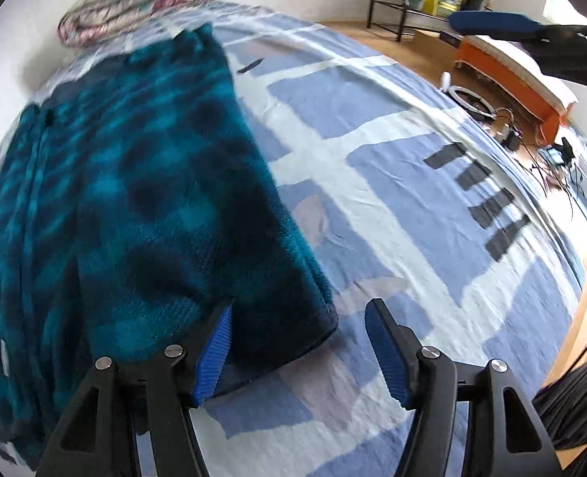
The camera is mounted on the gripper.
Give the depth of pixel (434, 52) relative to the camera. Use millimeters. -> 1059mm
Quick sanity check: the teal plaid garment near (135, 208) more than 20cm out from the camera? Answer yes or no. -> no
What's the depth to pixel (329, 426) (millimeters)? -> 99mm
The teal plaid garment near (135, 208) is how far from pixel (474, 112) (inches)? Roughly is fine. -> 43in
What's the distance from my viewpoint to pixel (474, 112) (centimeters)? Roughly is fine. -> 70cm
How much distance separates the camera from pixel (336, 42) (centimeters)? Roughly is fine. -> 32cm
